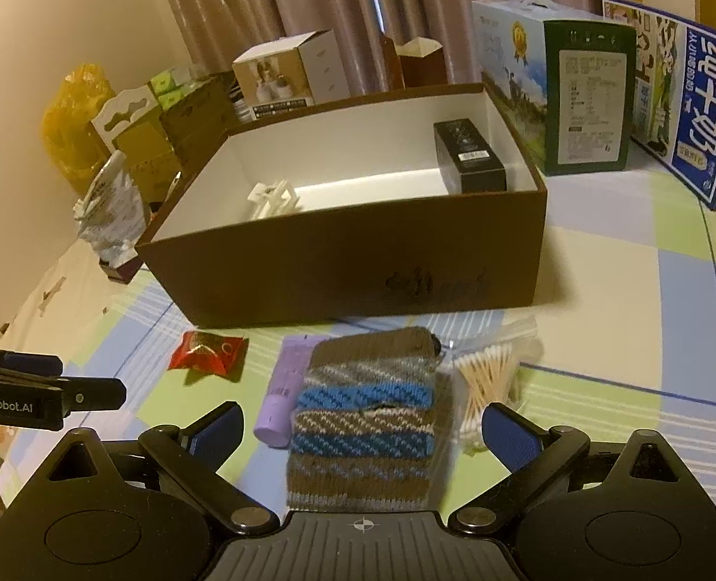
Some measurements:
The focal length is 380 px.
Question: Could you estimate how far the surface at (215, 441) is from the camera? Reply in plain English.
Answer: The surface at (215, 441) sits about 3.9 inches away.

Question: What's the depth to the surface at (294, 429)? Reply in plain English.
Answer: Maybe 8.9 inches.

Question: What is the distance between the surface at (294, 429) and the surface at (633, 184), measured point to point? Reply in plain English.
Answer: About 18.6 inches, straight-line.

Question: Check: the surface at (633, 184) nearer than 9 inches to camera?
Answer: No

